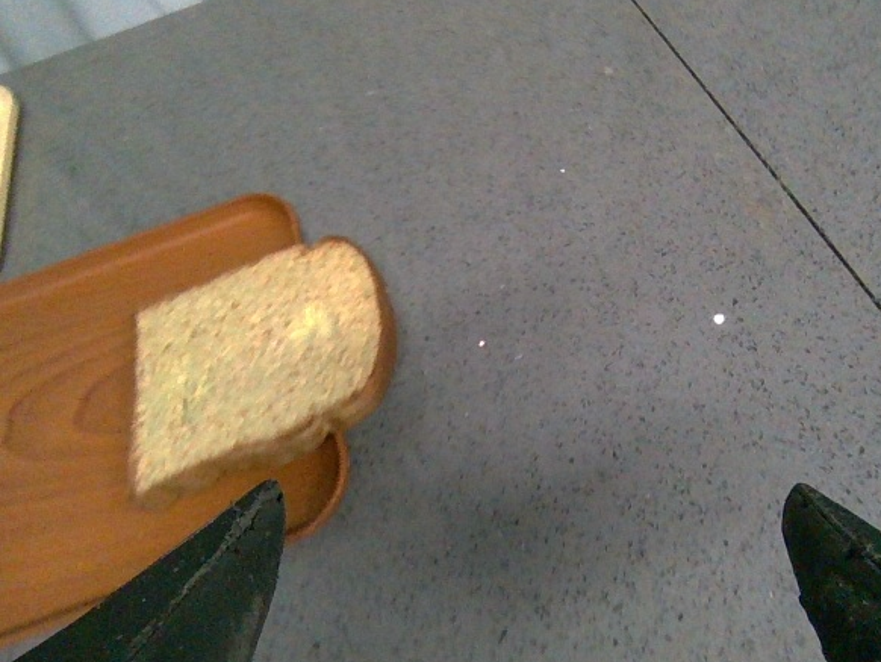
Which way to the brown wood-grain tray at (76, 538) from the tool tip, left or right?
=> Horizontally, the brown wood-grain tray at (76, 538) is offset from the gripper to the left.
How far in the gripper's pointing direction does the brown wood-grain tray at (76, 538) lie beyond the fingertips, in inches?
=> Projected onto the approach axis, the distance from the fingertips to the brown wood-grain tray at (76, 538) comes to 5 in.
